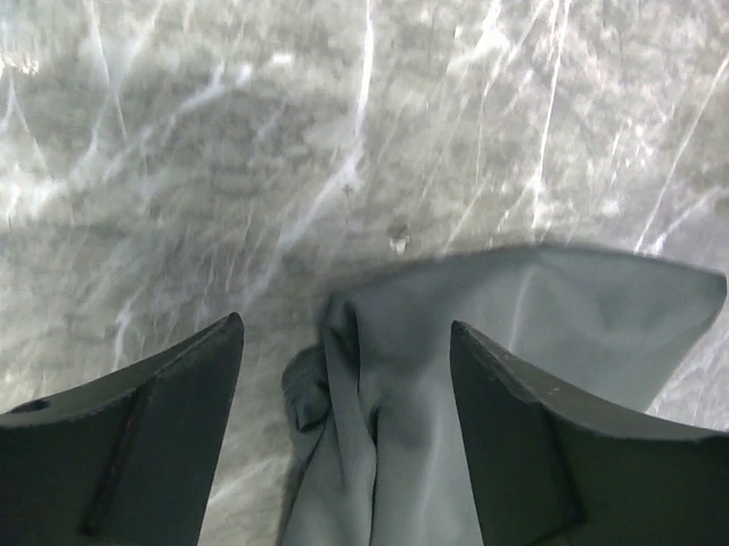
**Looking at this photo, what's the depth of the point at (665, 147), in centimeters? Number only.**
29

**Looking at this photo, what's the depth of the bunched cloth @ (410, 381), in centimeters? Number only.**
18

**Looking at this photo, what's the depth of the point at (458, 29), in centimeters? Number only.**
18

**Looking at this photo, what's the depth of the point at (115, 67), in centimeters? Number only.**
13

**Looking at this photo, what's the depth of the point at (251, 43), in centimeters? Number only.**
14

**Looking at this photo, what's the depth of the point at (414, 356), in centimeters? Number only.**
18

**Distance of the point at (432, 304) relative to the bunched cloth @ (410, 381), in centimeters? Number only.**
3

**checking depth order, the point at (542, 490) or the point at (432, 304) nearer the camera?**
point at (542, 490)

